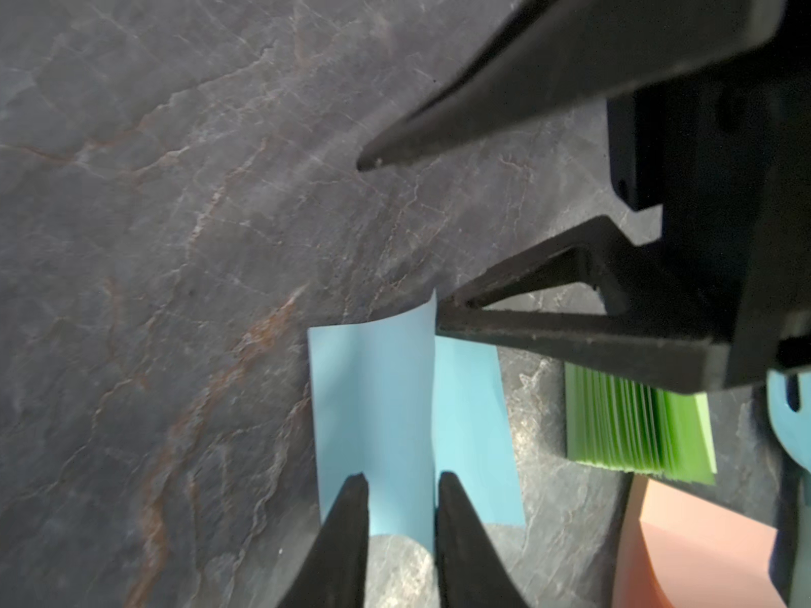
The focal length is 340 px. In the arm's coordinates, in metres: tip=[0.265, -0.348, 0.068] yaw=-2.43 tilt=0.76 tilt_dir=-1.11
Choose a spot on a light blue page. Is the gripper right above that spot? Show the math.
Light blue page: pixel (473, 435)
Spot straight below the gripper: (370, 465)
Offset right in the image ≈ 0.046 m
Offset up in the image ≈ 0.009 m
Image right, in the arm's axes = (cos(yaw), sin(yaw)) = (cos(-2.43), sin(-2.43)) = (-0.757, -0.653)
Image up, in the arm's axes = (-sin(yaw), cos(yaw)) = (0.653, -0.757)
Move = offset right × image right + offset up × image up = 0.046 × (-0.757, -0.653) + 0.009 × (0.653, -0.757) = (-0.029, -0.037) m
Target = tip + move = (0.265, -0.348) + (-0.029, -0.037) = (0.236, -0.385) m
Distance to move = √((-0.029)² + (-0.037)²) = 0.047 m
Lined up (within 0.02 m)? 0.047 ≥ 0.02, so no
